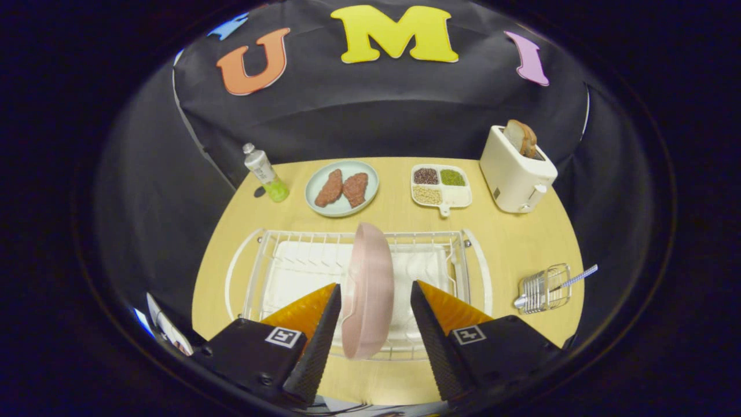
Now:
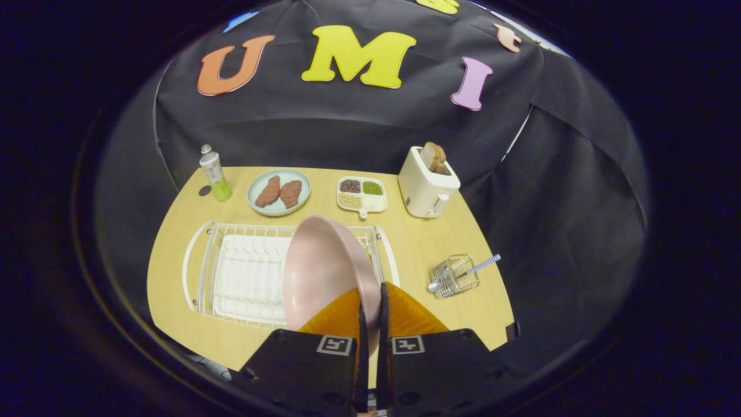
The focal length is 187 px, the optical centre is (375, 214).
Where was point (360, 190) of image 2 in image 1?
[438, 180]
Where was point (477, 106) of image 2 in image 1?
[545, 81]
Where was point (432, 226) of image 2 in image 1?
[523, 223]
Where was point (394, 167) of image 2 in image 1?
[474, 151]
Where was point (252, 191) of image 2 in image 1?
[310, 189]
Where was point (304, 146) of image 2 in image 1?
[366, 133]
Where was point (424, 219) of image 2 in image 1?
[515, 214]
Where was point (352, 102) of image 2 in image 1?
[410, 79]
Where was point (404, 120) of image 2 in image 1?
[475, 97]
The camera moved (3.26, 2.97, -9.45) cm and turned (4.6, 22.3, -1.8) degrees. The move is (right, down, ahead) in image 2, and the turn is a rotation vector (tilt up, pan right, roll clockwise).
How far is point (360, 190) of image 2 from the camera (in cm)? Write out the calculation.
In image 1: (438, 180)
Lens distortion: small
Corrected for the turn = (438, 180) rotated by (-4.6, -22.3, 1.8) degrees = (363, 198)
Shift in y = 198 - 190 = 8 px, too small to triangulate
Depth by eye: about 61.7 cm
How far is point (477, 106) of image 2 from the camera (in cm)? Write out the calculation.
In image 1: (545, 81)
Lens distortion: too large to triangulate
Depth by eye: about 57.8 cm
